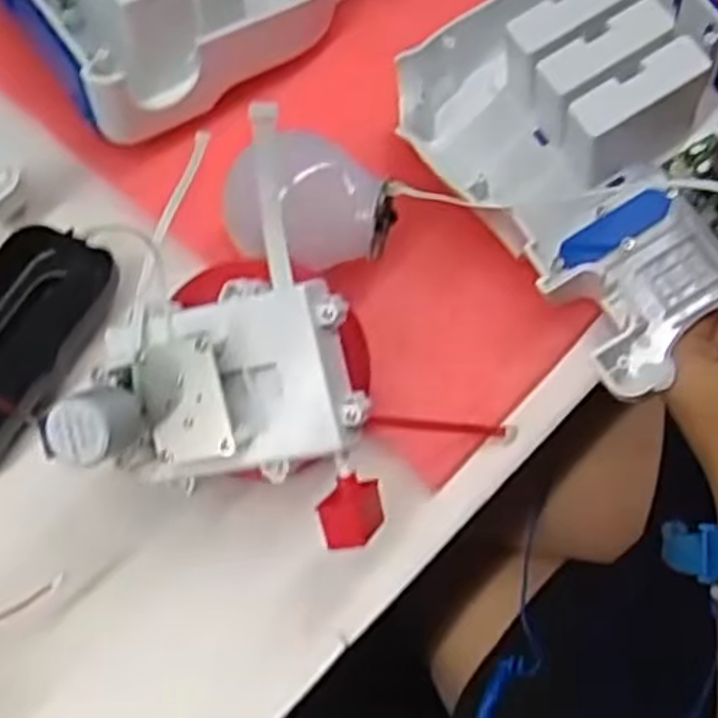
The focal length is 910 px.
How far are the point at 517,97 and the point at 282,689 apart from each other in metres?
0.273

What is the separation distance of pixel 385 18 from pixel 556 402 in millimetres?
219

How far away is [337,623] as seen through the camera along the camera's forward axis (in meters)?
0.359

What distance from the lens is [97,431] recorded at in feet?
0.990

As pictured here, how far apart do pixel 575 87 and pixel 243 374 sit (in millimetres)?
178

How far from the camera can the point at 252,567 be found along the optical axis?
37.3 cm

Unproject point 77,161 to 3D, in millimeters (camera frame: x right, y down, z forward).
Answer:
(-134, -95, 440)

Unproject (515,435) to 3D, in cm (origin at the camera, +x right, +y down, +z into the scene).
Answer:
(6.6, 3.2, 37.9)

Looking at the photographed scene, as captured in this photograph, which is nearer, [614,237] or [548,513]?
[614,237]

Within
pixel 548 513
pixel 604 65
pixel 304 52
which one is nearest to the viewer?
pixel 604 65

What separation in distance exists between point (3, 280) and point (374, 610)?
0.215 metres

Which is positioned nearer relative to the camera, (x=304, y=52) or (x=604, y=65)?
(x=604, y=65)

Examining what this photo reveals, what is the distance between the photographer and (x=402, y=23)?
0.457 m

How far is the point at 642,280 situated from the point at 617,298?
0.043 feet

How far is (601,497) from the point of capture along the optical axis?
0.506 meters

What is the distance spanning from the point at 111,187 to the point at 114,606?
191 mm

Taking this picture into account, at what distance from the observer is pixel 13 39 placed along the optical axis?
18.75 inches

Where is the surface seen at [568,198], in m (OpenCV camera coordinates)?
(0.094, -0.072, 0.399)

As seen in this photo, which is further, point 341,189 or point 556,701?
point 556,701

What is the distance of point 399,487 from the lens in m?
0.373

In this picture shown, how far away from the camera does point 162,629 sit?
366mm

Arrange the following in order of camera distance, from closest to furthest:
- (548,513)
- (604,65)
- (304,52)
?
(604,65), (304,52), (548,513)

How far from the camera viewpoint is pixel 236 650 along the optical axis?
1.186 feet
